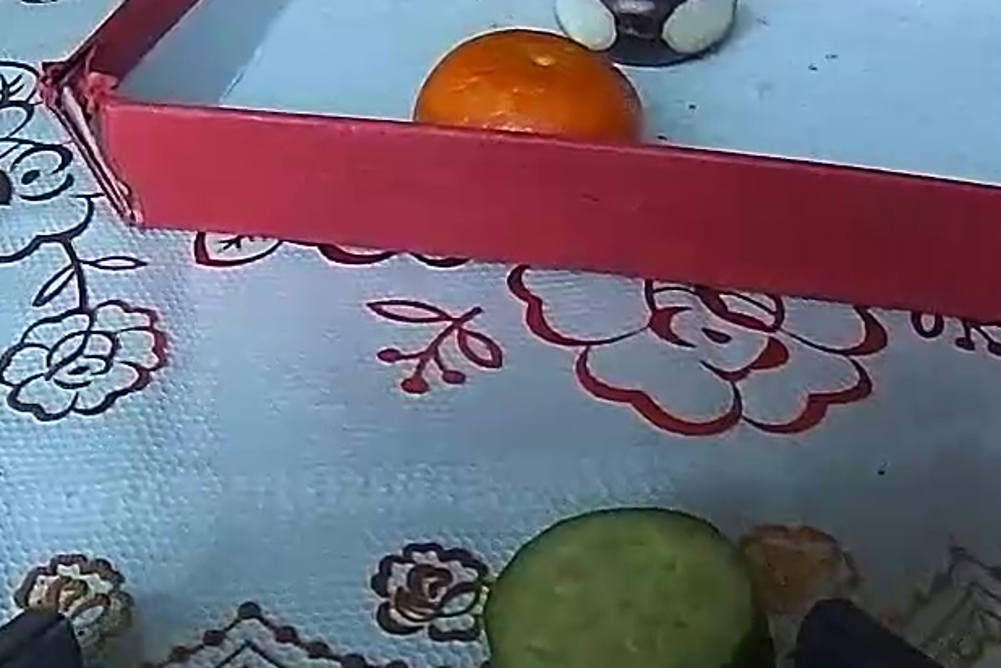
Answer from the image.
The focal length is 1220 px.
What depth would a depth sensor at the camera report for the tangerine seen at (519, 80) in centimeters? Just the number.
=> 21.6
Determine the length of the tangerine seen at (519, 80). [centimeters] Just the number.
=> 3.8
